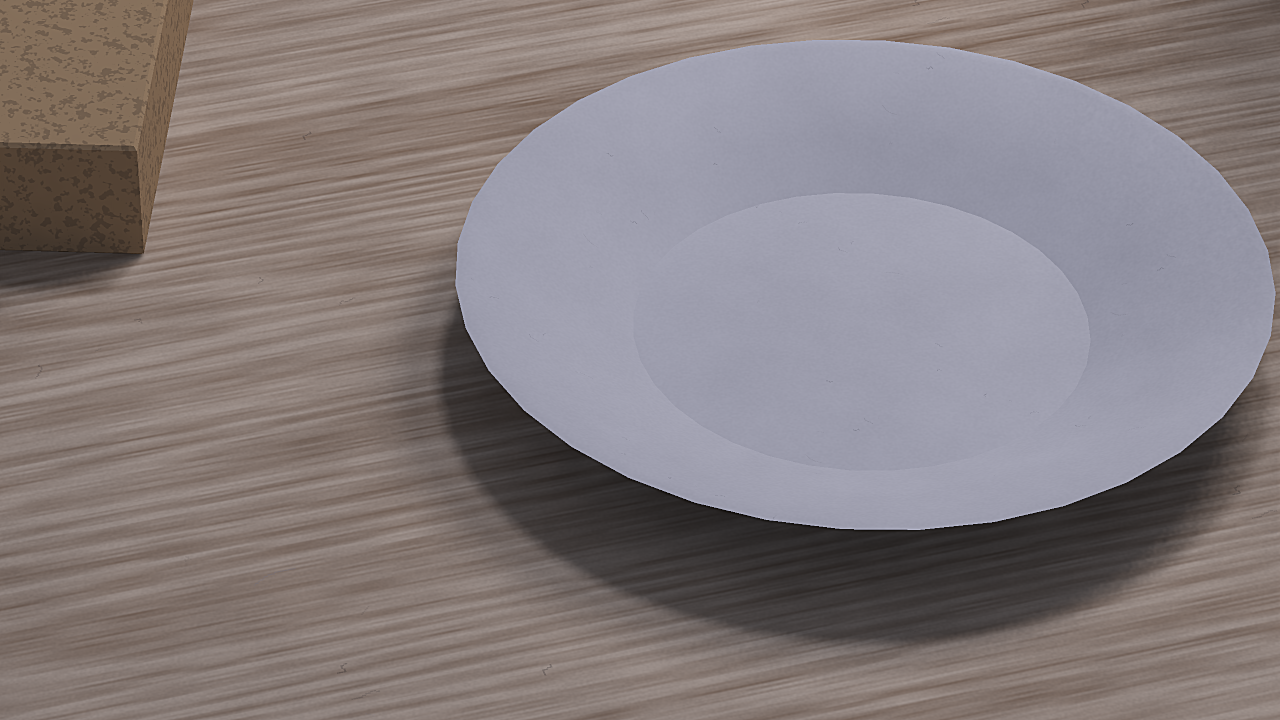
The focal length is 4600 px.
* **viewer distance to the plate at (865, 284):** 0.966 m
* **depth at the point at (407, 646):** 0.880 m
* **distance between the point at (191, 174) and the plate at (865, 284):** 0.151 m
* **the point at (339, 540) depth value:** 0.905 m
